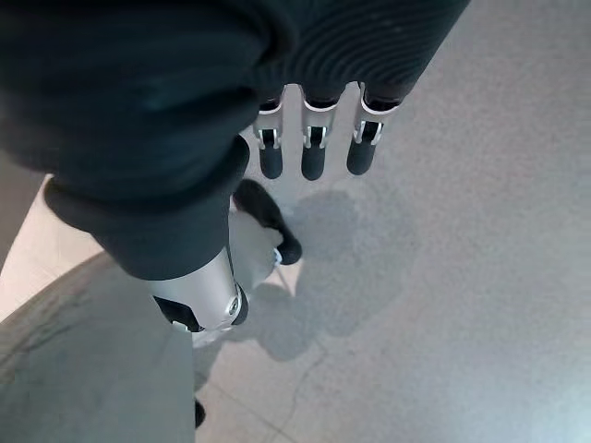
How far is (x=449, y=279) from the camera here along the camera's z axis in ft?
1.724

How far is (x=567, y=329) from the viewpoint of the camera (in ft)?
1.649

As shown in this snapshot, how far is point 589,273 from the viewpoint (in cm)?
49.2

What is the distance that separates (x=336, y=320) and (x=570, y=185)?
460mm

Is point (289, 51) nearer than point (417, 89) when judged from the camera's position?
Yes

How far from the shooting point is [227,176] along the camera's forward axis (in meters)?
0.078

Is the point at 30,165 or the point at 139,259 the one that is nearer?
the point at 30,165

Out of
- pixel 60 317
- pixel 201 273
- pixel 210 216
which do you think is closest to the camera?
pixel 210 216

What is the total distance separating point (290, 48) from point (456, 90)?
570mm

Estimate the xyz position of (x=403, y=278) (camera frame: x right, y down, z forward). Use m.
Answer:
(0.224, 0.078, 0.537)

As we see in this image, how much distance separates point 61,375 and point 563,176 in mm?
694

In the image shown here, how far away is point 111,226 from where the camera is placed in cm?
7.2

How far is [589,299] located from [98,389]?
0.713 metres

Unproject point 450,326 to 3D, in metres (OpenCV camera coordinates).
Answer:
(0.305, 0.164, 0.530)

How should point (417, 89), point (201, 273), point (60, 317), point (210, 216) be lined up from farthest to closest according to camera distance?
1. point (417, 89)
2. point (60, 317)
3. point (201, 273)
4. point (210, 216)

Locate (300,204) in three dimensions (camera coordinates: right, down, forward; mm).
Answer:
(37, -60, 559)

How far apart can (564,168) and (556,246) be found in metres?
0.133

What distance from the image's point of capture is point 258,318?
58.2 centimetres

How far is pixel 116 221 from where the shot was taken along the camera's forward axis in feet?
0.235

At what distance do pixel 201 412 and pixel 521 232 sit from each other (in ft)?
2.284

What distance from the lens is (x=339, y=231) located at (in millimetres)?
550

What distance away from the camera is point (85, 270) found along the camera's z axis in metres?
0.164

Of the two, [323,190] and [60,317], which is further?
[323,190]
